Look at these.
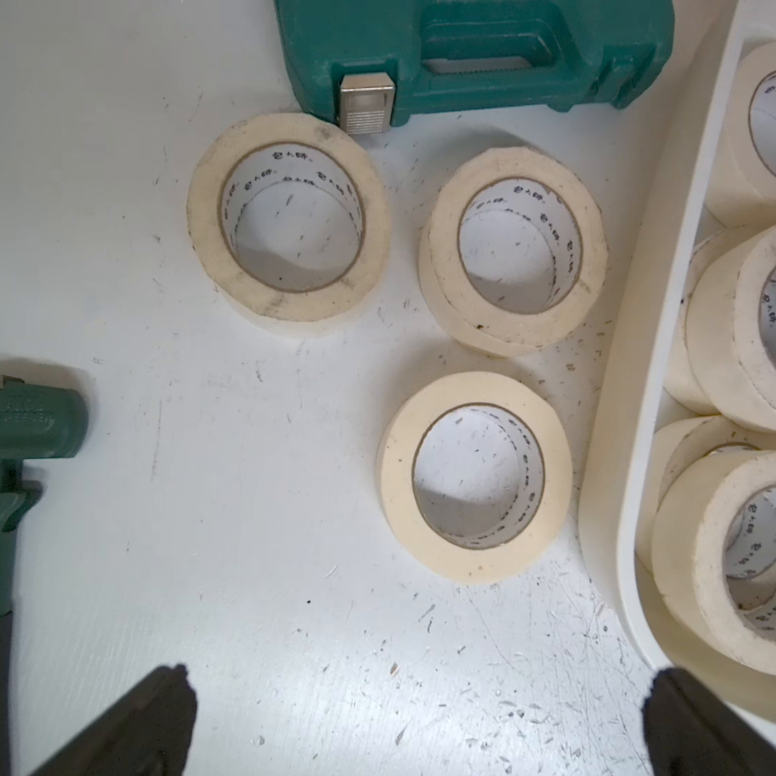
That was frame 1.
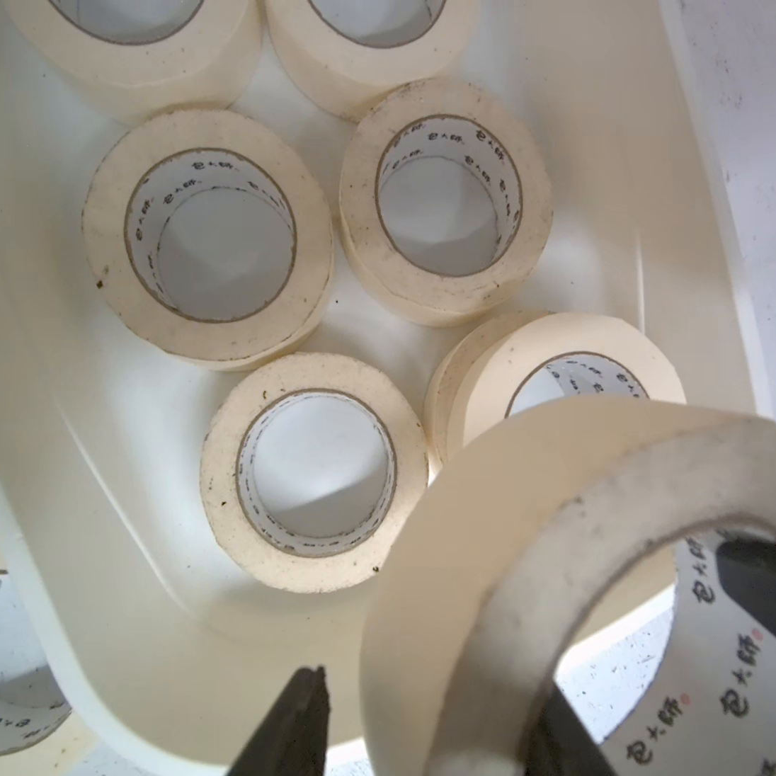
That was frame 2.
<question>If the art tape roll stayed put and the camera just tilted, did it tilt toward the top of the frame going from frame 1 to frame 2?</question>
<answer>no</answer>
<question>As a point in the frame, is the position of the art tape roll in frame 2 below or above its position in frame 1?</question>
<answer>above</answer>
